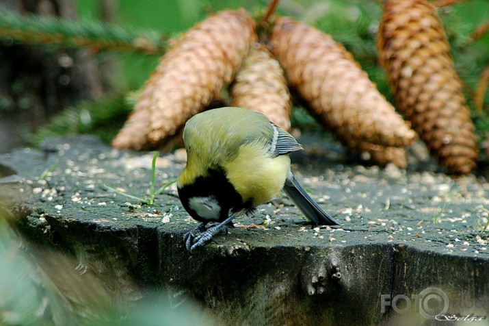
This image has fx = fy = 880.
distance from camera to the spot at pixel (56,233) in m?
The distance between the camera and the spot at pixel (56,233) comes out to 0.486 metres.
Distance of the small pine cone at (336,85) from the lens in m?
From the viewpoint of this photo, the small pine cone at (336,85) is 0.615 metres away.
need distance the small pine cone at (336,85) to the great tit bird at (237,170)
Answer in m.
The distance of the small pine cone at (336,85) from the great tit bird at (237,170) is about 0.177 metres.
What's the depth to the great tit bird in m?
In this image, the depth of the great tit bird is roughly 0.462 metres.
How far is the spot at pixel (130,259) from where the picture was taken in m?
Looking through the camera, the spot at pixel (130,259) is about 0.466 metres away.
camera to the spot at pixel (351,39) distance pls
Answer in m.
Seen from the camera, the spot at pixel (351,39) lies at a depth of 0.711 metres.
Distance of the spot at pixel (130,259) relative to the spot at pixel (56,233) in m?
The spot at pixel (130,259) lies at a distance from the spot at pixel (56,233) of about 0.050 metres.
